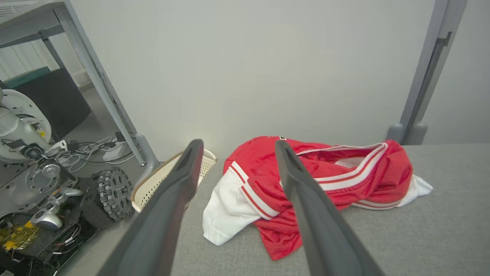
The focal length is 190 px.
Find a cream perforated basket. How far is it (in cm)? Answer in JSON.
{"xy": [145, 189], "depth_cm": 69.3}
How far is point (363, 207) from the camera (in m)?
0.25
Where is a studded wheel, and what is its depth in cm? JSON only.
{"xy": [115, 185], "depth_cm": 68.3}
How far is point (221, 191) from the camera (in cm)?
28.5
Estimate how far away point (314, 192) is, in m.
0.07
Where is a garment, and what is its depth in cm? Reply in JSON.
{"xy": [365, 177], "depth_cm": 22.7}
